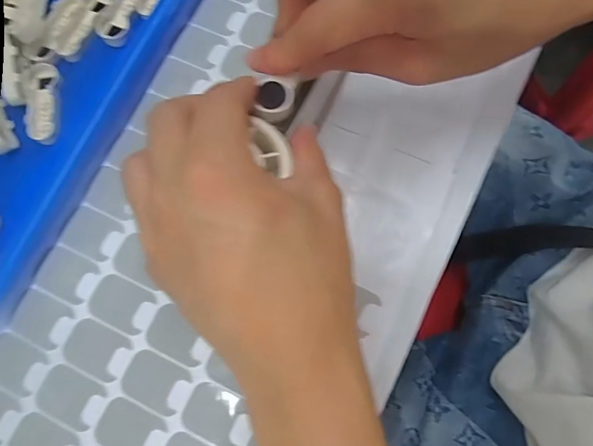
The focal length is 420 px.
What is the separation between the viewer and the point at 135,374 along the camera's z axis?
0.729 ft

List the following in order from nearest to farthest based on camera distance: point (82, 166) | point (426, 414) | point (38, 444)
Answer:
point (38, 444) < point (82, 166) < point (426, 414)

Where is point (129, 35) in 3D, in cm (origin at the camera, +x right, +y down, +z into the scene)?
(-10.5, -11.8, 26.7)

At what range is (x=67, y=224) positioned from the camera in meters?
0.243

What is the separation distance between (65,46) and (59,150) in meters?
0.070

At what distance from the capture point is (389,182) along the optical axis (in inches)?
9.61

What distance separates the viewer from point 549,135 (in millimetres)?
406

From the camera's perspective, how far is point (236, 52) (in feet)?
0.867

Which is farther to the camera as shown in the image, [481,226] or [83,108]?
[481,226]

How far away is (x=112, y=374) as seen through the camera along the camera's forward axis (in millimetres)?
223

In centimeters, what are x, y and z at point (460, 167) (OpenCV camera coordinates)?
(9.4, -3.2, 24.4)

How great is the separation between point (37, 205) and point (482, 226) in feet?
1.247

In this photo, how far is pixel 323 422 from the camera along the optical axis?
13.6 cm

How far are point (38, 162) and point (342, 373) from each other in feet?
0.723

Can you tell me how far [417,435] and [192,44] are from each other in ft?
1.246

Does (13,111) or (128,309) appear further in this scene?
(13,111)

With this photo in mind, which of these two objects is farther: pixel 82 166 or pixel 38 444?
pixel 82 166

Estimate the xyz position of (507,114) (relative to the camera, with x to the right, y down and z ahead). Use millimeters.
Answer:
(125, -64, 251)

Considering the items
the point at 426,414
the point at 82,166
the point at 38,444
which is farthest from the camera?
the point at 426,414

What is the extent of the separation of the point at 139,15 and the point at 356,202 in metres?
0.181

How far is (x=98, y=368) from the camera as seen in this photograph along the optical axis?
0.735 ft

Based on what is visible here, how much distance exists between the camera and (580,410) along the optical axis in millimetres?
318

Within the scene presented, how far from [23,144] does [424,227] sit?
24.3 centimetres
